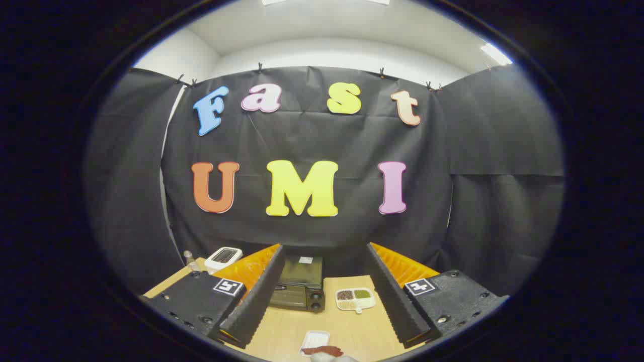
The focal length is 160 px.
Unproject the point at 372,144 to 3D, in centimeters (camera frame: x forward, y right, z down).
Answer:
(79.0, 23.4, -23.3)

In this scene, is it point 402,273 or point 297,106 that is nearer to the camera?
point 402,273

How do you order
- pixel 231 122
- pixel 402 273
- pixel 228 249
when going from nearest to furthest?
pixel 402 273, pixel 228 249, pixel 231 122

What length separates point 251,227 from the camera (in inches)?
28.98

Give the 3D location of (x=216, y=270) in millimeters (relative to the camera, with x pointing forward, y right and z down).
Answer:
(429, -437, 394)

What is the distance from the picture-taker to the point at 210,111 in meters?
0.71

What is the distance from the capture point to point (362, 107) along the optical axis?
79.3cm

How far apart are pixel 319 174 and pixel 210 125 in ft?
2.45

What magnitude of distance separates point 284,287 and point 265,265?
0.42 metres

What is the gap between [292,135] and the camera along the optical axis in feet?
2.55

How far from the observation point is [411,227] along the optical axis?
30.51 inches

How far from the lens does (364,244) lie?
76.8cm

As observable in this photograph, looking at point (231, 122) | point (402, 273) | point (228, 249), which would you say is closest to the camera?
point (402, 273)

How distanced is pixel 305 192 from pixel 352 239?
35.7 centimetres

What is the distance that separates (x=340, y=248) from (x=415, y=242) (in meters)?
0.44

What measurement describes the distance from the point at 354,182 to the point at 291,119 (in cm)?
49.6

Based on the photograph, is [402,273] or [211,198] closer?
[402,273]

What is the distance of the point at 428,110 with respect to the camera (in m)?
0.78

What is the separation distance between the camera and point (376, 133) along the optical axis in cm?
79.0

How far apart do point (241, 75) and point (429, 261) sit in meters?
1.87

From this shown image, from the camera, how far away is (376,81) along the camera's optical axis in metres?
0.80

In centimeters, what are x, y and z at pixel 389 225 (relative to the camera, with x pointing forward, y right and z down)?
(77.6, 32.6, 25.2)
